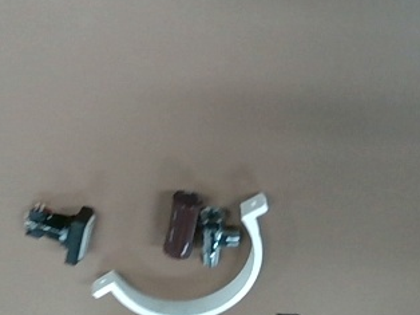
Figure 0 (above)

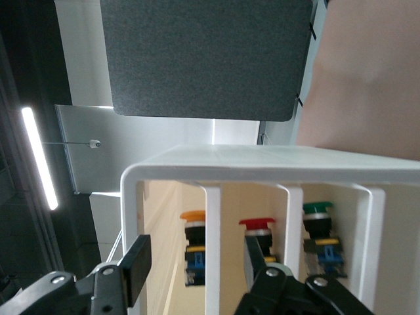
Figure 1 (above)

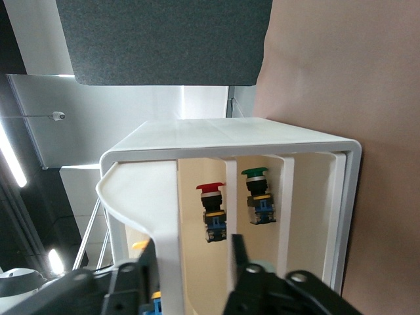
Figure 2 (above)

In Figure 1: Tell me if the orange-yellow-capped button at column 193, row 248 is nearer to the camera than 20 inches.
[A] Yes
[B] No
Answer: A
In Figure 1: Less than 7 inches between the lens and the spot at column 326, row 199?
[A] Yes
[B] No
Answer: B
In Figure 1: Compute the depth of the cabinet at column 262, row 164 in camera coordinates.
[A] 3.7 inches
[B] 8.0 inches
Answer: B
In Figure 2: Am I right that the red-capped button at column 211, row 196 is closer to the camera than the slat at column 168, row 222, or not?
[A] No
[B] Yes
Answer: A
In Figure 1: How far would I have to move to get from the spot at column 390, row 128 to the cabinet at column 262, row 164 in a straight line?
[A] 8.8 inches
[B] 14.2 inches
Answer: A
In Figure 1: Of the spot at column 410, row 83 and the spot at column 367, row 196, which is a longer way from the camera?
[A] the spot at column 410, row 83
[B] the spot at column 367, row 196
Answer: A
